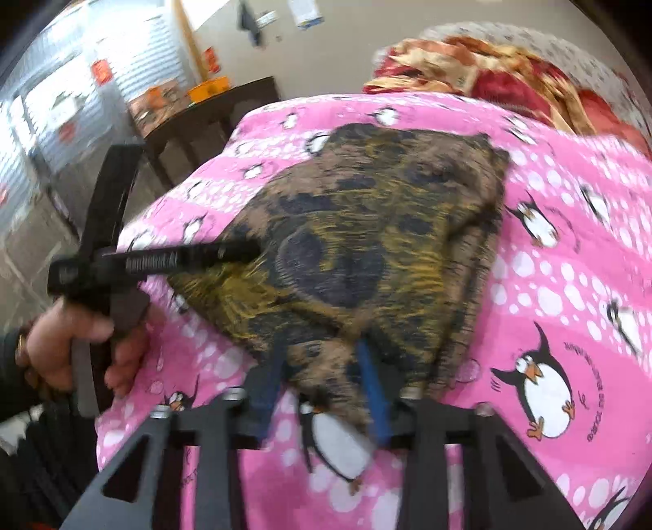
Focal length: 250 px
depth to the orange container at (210, 87)	1085 mm
depth of the garment at (358, 228)	143 mm
farther item, the spot at pixel (286, 433) vs the spot at pixel (260, 200)	the spot at pixel (260, 200)
the spot at pixel (286, 433) → the garment at (358, 228) length	117 mm
estimated depth of the spot at pixel (251, 295)	139 mm
closest between the spot at pixel (241, 180) and the spot at pixel (455, 388)	the spot at pixel (455, 388)
the spot at pixel (519, 199) depth estimate	162 mm
